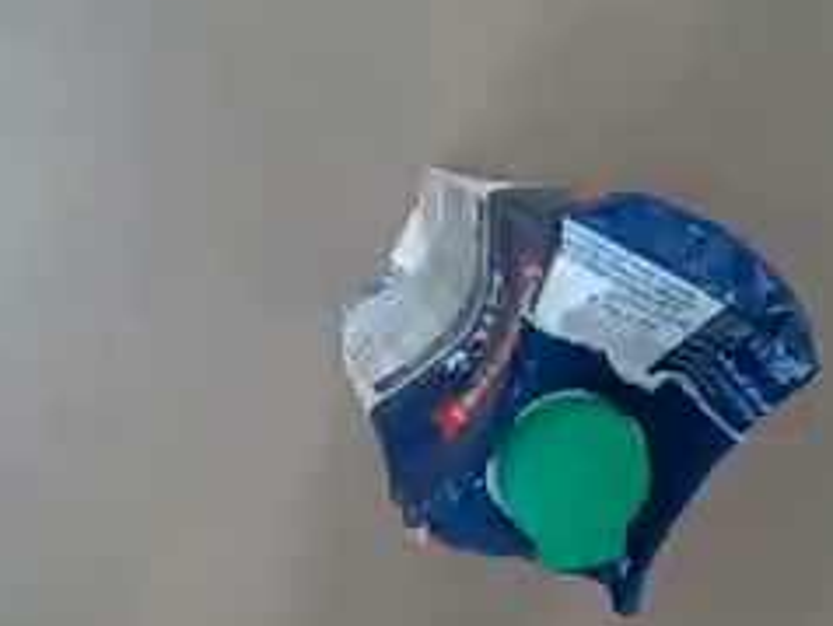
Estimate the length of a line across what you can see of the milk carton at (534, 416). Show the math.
Actual span ≈ 8.6 cm
Edges: (457, 546), (664, 201)
Span in the image = √((664 - 457)² + (546 - 201)²) = 402 px
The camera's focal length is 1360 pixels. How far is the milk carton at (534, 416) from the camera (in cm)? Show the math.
Depth = focal length · actual span / span in the image = 1360 · 8.6 / 402 = 29.1 cm
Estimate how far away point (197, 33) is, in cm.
43.1
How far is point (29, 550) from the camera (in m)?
0.46
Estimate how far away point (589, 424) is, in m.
0.28
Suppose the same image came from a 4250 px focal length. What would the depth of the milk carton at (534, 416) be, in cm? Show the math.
Depth = focal length · actual span / span in the image = 4250 · 8.6 / 402 = 90.9 cm
